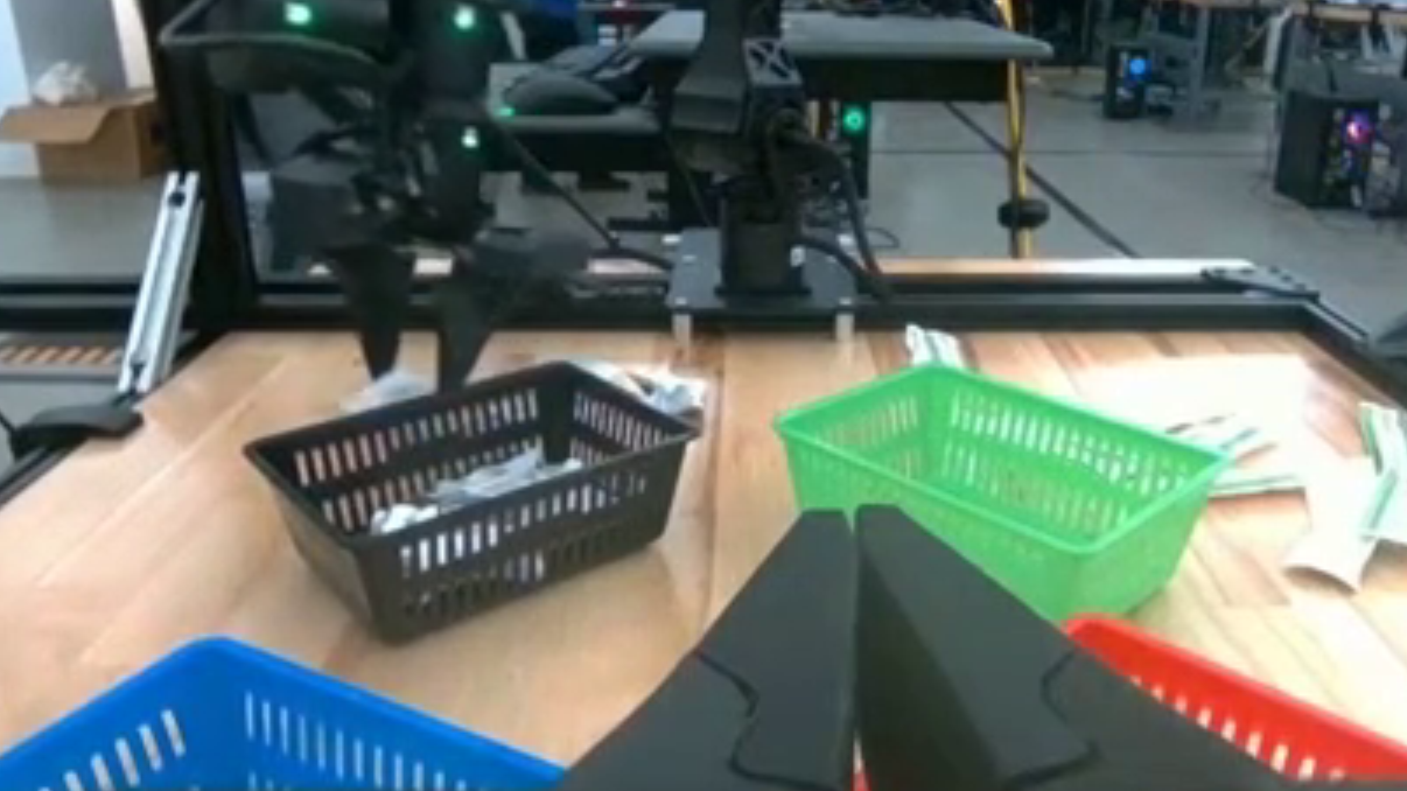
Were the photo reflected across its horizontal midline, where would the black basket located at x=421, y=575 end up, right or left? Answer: Left.
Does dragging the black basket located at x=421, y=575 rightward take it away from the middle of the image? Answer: No.
